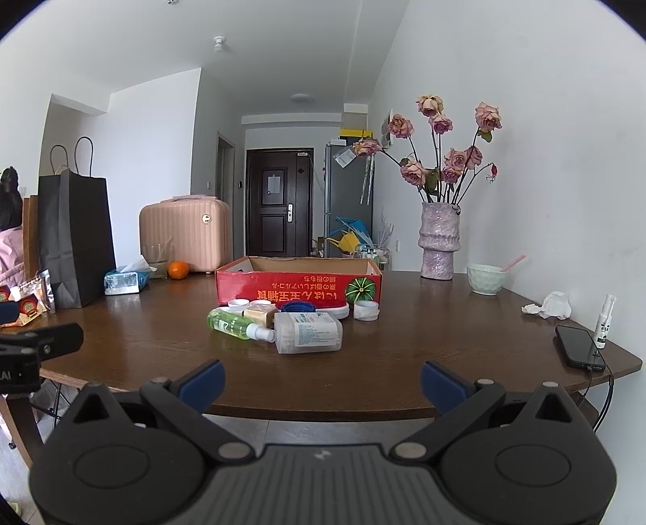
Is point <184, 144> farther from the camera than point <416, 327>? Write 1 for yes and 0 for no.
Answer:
1
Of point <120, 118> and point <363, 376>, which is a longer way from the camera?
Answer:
point <120, 118>
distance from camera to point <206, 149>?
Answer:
~306 cm
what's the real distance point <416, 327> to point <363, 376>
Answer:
~19 cm
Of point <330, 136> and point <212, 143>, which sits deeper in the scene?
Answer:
point <330, 136>
